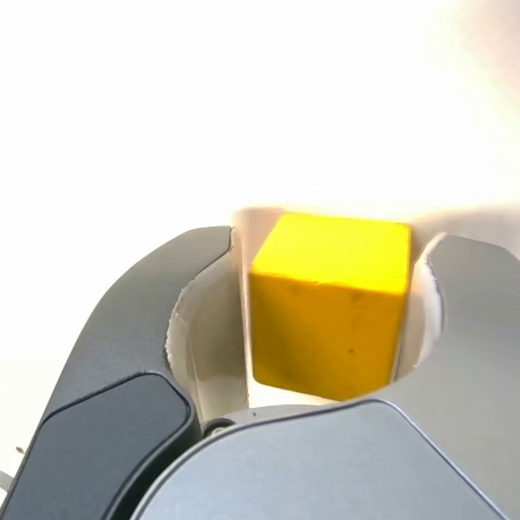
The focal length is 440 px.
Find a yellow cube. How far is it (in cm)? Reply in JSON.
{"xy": [331, 304], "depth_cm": 11.1}
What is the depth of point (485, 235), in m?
0.13
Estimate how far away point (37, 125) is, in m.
0.16
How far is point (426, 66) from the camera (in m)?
0.11
